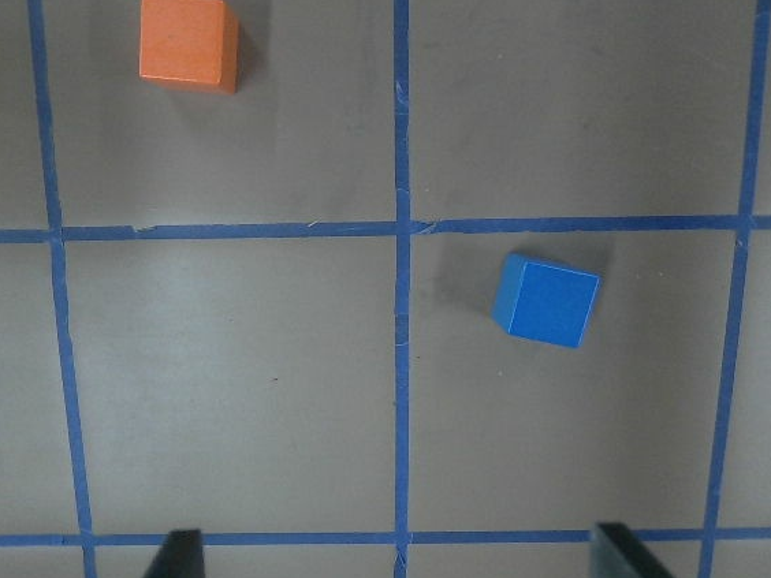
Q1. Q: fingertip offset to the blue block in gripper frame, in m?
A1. 0.113 right; 0.039 up; 0.247 forward

